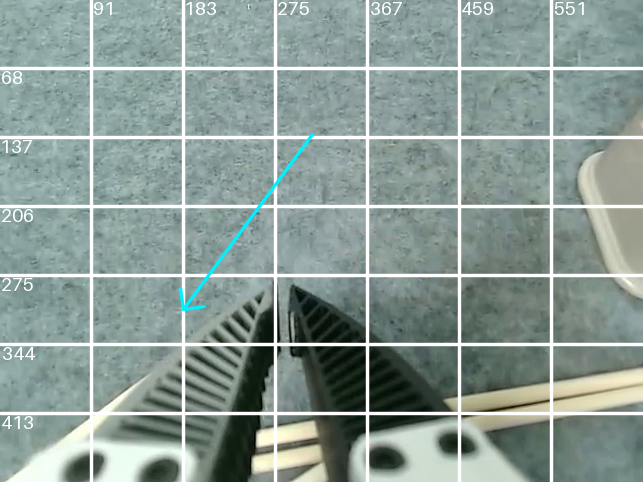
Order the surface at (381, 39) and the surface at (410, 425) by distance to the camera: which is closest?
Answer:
Closer: the surface at (410, 425)
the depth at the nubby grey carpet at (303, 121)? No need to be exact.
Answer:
The nubby grey carpet at (303, 121) sits about 23 centimetres away.
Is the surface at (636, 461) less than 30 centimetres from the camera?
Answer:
yes
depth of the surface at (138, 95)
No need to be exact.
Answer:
Its depth is about 24 centimetres.
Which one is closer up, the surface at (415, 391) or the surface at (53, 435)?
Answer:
The surface at (415, 391).
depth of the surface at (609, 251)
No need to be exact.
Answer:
Somewhere near 18 centimetres.
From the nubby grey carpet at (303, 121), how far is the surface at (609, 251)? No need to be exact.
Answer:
Around 15 centimetres, point to point.
